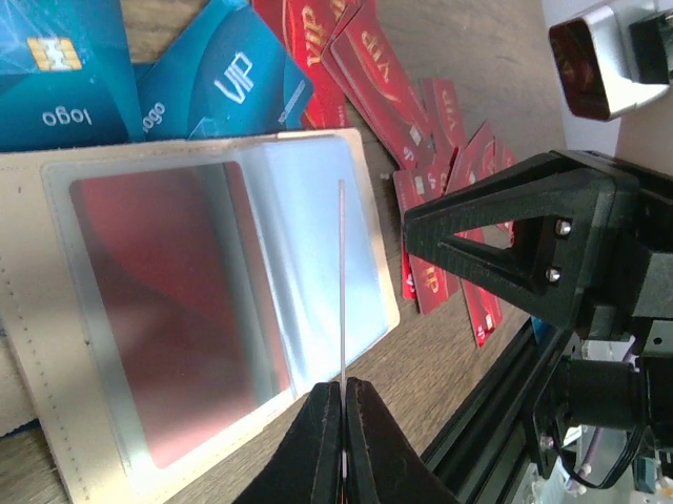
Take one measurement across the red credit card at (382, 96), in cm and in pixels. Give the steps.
True span ≈ 9.0 cm
Edges: (344, 23), (418, 165)
Span in the image = sqrt((418 - 344)^2 + (165 - 23)^2) = 160 px
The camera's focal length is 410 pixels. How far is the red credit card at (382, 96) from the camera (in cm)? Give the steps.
Distance = focal length * true span / span in the image = 410 * 9.0 / 160 = 23.1 cm
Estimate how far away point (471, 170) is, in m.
0.32
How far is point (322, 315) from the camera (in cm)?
17.1
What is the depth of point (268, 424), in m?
0.16
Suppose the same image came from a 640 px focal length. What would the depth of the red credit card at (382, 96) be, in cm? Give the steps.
Distance = focal length * true span / span in the image = 640 * 9.0 / 160 = 36.0 cm
